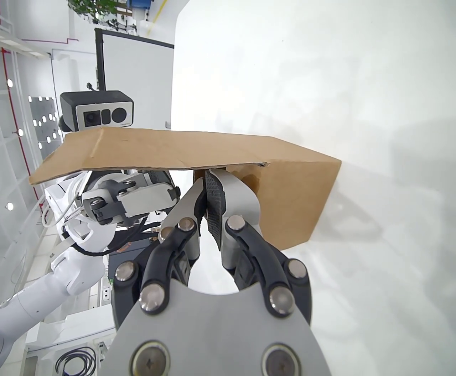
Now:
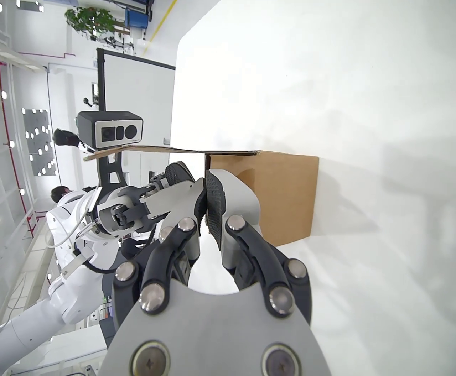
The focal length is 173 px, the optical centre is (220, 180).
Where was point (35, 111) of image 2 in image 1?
[41, 99]
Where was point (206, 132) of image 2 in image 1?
[204, 111]
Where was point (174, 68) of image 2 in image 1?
[172, 47]
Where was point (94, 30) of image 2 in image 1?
[96, 12]
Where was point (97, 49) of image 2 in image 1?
[95, 29]
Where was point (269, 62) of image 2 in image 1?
[267, 28]
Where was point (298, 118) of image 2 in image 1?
[296, 87]
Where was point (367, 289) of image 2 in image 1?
[362, 268]
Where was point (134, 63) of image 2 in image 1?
[133, 43]
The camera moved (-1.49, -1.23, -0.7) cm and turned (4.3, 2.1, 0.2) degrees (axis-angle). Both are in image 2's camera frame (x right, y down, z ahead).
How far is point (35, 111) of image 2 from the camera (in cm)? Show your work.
Match in image 1: (41, 99)
Lens distortion: too large to triangulate
Estimated depth ~ 411.6 cm
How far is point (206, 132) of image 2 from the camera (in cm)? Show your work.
Match in image 1: (204, 111)
Lens distortion: small
Without the rotation = (204, 111) rotated by (-4.3, -2.1, -0.2) degrees = (198, 125)
Disparity in x = 198 - 206 = -8 px, too small to triangulate
Estimated depth ~ 36.2 cm
